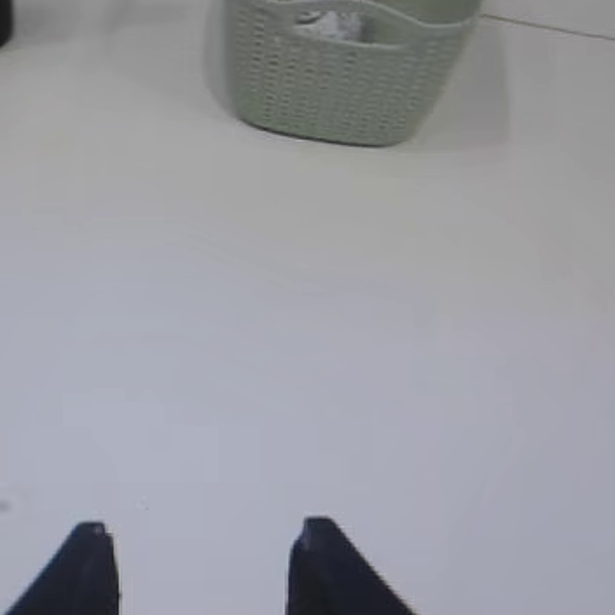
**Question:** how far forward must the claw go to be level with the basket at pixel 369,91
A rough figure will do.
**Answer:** 427 millimeters

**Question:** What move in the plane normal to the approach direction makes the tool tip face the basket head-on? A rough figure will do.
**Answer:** right: 109 millimeters, up: 10 millimeters

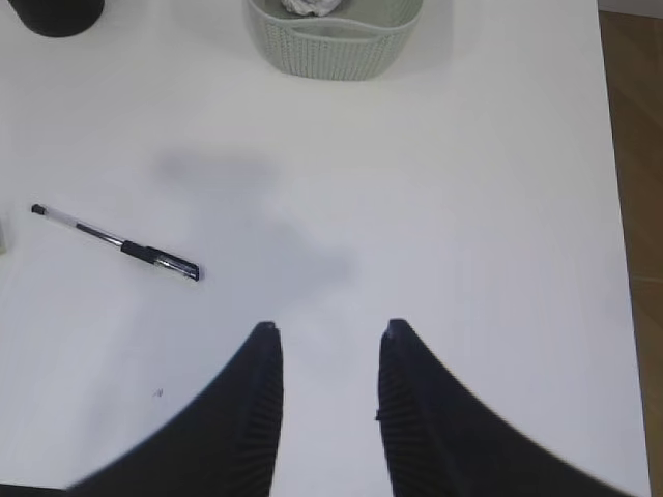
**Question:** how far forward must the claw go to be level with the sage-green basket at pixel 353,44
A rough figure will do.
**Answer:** 345 millimeters

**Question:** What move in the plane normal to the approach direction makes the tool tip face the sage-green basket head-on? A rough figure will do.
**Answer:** right: 28 millimeters, up: 38 millimeters

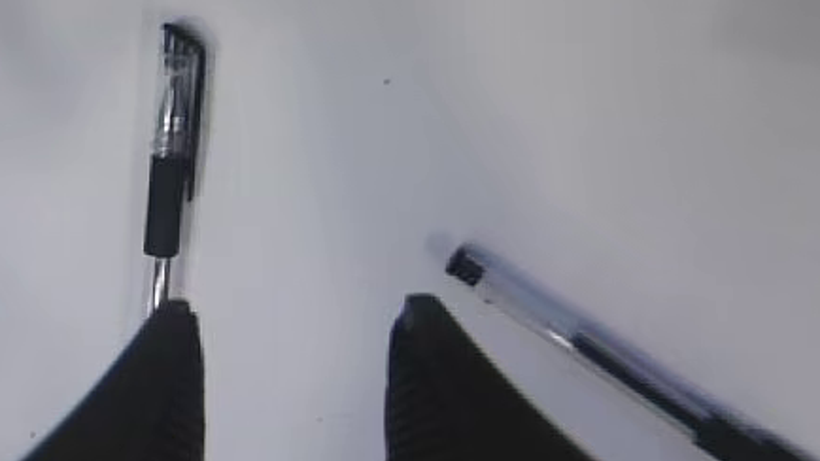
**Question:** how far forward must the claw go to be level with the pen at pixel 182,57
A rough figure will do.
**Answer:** 149 millimeters

